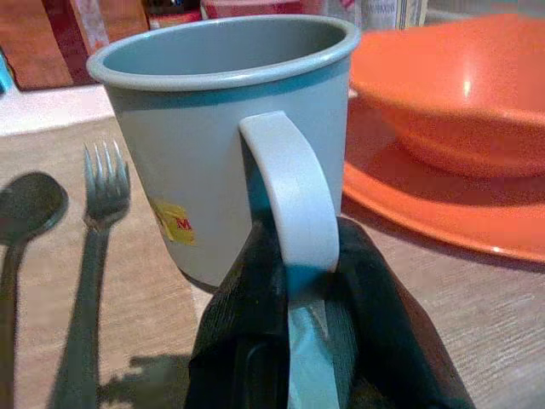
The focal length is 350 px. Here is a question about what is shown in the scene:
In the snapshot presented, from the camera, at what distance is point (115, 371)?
0.126 m

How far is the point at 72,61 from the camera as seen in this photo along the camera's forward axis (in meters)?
0.386

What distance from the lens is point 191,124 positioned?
93mm

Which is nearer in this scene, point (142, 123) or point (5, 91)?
point (142, 123)

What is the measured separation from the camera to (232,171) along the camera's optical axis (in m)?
0.101

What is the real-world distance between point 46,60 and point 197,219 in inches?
15.11

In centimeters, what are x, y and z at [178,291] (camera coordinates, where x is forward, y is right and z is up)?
(15.2, -4.4, -3.9)

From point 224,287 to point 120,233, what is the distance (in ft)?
0.443

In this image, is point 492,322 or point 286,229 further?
point 492,322

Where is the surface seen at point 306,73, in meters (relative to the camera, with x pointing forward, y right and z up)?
(0.094, 0.008, 0.035)

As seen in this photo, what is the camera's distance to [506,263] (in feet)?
0.501

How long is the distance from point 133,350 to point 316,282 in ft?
0.308

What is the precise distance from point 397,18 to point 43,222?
1.272 ft

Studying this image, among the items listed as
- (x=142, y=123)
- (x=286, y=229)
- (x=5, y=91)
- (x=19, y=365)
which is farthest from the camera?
(x=5, y=91)

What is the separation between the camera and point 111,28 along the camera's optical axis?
37.4 centimetres

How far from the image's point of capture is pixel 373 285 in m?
0.066

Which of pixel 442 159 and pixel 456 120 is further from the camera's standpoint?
pixel 442 159

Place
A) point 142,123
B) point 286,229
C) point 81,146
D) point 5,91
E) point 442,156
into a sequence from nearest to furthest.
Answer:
point 286,229 → point 142,123 → point 442,156 → point 81,146 → point 5,91

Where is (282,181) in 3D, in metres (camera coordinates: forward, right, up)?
(0.073, 0.001, 0.005)

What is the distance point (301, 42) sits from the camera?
14.6 cm

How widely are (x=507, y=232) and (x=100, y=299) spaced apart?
18.4cm

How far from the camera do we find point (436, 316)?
0.135 meters

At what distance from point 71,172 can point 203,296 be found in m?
0.153
